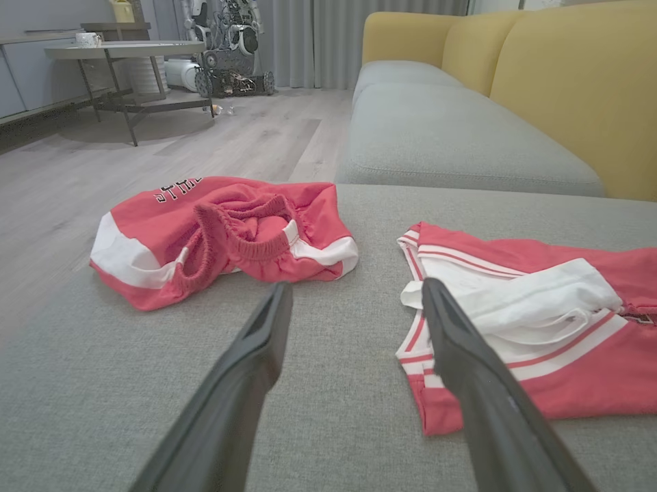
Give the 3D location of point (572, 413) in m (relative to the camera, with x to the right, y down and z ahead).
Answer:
(0.150, 0.103, 0.186)

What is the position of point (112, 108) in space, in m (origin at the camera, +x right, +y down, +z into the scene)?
(-1.389, -0.890, 2.264)

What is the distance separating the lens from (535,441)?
2.07 inches

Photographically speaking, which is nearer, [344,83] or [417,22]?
[417,22]

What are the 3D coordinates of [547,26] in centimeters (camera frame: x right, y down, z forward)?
(71.3, -72.1, 103.9)

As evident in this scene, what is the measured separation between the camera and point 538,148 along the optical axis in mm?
725

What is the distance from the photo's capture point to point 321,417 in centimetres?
20.2

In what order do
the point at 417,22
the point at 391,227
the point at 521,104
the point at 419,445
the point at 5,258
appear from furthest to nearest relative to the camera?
1. the point at 417,22
2. the point at 521,104
3. the point at 5,258
4. the point at 391,227
5. the point at 419,445

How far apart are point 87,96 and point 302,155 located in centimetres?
151.0

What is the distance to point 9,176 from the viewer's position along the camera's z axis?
1500 mm

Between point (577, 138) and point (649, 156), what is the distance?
24.0cm

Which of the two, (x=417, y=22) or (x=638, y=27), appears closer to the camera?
(x=638, y=27)

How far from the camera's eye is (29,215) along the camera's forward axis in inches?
47.11

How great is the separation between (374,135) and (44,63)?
6.836 ft

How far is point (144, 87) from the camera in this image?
2.978m

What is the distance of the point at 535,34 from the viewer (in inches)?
43.12

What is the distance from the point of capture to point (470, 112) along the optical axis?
3.201ft

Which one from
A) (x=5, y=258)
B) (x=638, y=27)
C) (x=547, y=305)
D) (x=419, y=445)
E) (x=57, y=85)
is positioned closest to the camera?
(x=419, y=445)

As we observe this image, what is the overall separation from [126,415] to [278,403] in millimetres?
94

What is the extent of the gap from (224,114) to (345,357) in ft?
8.400

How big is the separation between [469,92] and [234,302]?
4.727 ft

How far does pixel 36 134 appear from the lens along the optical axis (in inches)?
79.47

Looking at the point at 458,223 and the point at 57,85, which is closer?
the point at 458,223
